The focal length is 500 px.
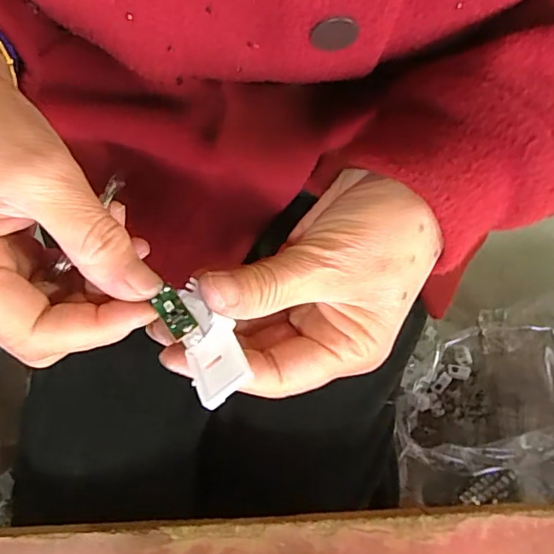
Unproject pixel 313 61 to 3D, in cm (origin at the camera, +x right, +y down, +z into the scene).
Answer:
(1.5, -9.6, 22.7)

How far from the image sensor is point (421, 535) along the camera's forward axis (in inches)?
8.42

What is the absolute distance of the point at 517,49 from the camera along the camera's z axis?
0.211m

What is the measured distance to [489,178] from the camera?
0.677 feet

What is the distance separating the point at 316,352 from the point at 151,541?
106 mm

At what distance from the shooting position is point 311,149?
308 millimetres

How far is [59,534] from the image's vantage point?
7.89 inches

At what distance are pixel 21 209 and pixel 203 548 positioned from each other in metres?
0.155

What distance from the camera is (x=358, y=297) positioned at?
7.90 inches

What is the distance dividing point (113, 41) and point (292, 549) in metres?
0.232

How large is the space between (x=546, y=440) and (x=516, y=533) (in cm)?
48.1

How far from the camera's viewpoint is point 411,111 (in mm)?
222

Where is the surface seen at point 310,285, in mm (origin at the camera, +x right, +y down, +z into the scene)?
(11, 3, 197)

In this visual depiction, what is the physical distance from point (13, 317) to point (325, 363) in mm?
117

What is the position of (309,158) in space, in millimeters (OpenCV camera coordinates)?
(17, -73, 311)

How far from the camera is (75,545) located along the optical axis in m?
0.200

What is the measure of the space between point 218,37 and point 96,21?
0.055 m

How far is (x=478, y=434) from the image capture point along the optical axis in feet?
2.390
